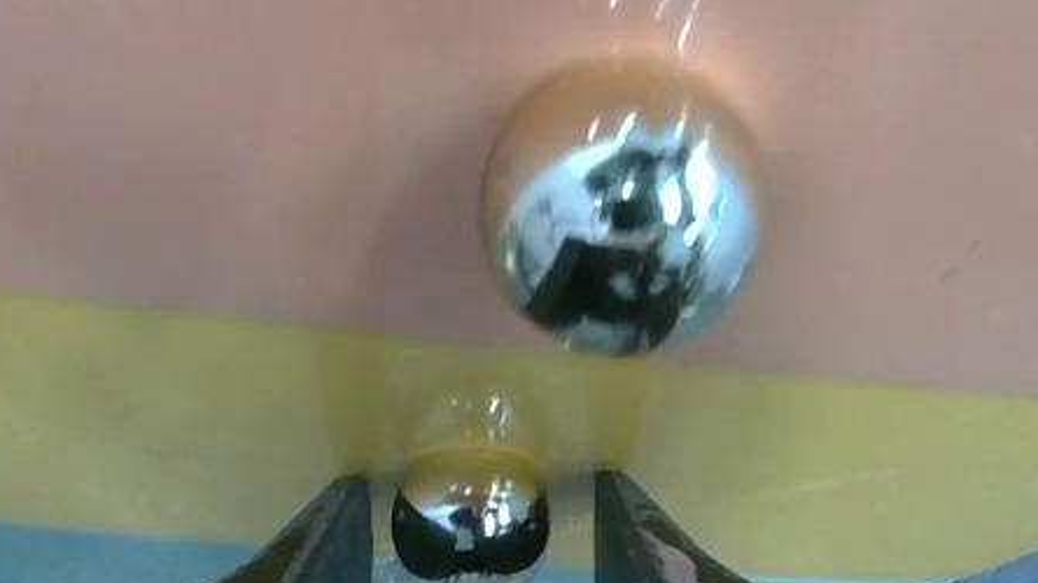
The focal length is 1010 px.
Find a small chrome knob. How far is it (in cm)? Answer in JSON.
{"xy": [626, 171], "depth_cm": 8.8}
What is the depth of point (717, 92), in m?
0.094
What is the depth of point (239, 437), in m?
0.137
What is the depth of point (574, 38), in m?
0.091
